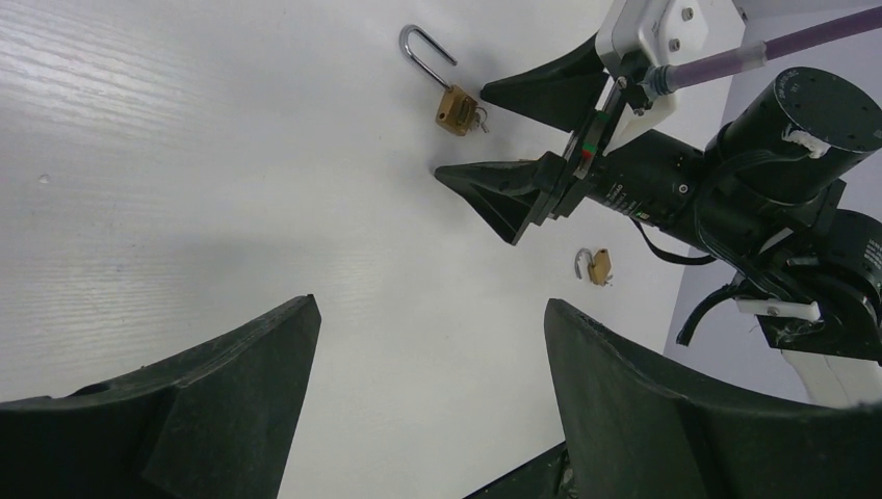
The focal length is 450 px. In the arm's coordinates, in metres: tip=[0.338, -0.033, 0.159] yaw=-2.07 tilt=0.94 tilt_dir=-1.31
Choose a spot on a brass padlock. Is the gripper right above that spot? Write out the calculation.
Brass padlock: at (458, 119)
Going straight down, the gripper lands at: (250, 225)
Gap right in the image ≈ 0.160 m
Gap up in the image ≈ 0.057 m
Image right, in the arm's axes = (cos(yaw), sin(yaw)) = (cos(-2.07), sin(-2.07)) = (-0.479, -0.878)
Image up, in the arm's axes = (-sin(yaw), cos(yaw)) = (0.878, -0.479)
Move = gap right × image right + gap up × image up = 0.160 × (-0.479, -0.878) + 0.057 × (0.878, -0.479) = (-0.027, -0.168) m
Goal = tip + move = (0.338, -0.033) + (-0.027, -0.168) = (0.311, -0.201) m
Distance to move = √((-0.027)² + (-0.168)²) = 0.170 m
Lined up (within 0.02 m)? 0.170 ≥ 0.02, so no
